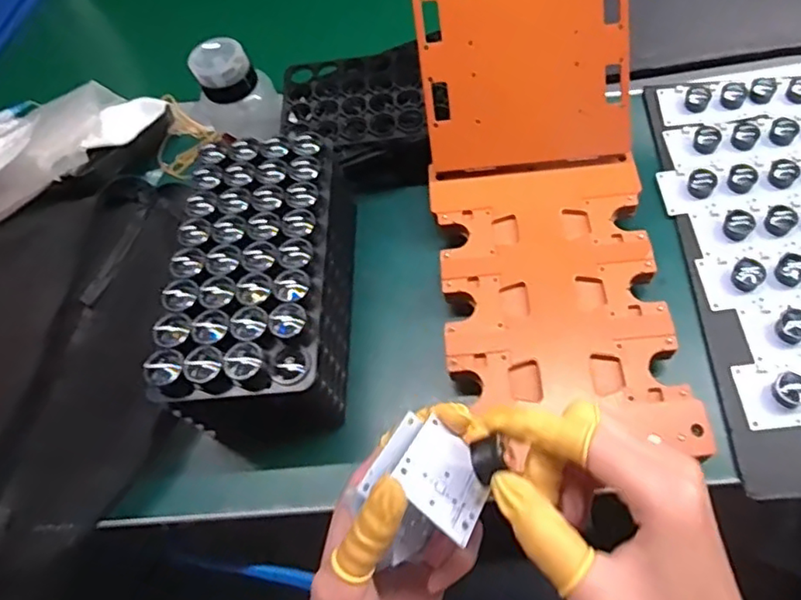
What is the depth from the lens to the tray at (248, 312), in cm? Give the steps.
Edges: (261, 140), (244, 453)
Physical size parallel to the image plane: about 22.8 cm
Size in pixels = sqrt((261 - 244)^2 + (453 - 140)^2) = 313 px
Focal length: about 590 px
Distance from the camera = focal length * physical size / size in pixels = 590 * 22.8 / 313 = 43.0 cm
